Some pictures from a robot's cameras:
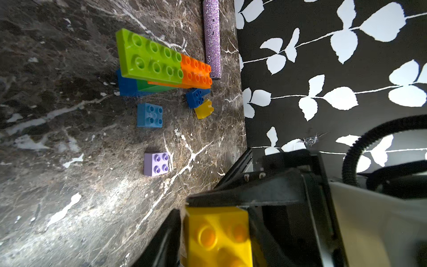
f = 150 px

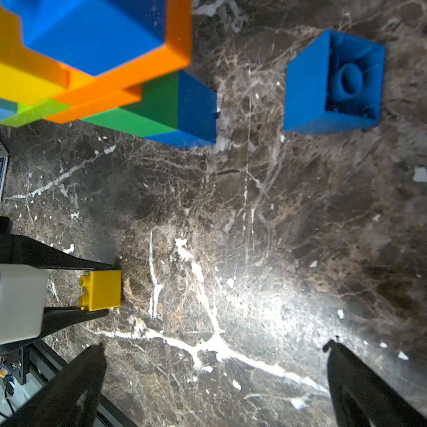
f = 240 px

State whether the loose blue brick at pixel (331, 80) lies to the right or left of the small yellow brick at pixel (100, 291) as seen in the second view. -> right
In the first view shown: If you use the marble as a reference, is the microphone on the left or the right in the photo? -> right
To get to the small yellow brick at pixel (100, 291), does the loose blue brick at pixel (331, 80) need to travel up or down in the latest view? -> down
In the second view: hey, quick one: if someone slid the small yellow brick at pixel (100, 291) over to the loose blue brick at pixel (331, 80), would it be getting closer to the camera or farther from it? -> closer
